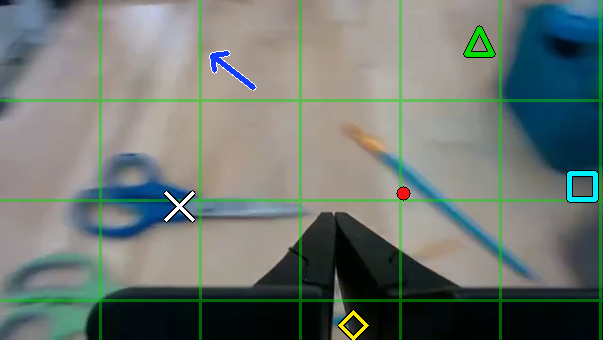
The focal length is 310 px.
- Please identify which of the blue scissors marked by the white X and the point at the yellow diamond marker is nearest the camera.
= point at the yellow diamond marker
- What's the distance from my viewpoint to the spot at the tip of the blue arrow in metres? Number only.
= 0.353
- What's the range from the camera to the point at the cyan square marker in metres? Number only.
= 0.223
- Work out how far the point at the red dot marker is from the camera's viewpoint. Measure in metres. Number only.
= 0.235
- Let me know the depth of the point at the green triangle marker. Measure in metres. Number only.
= 0.319
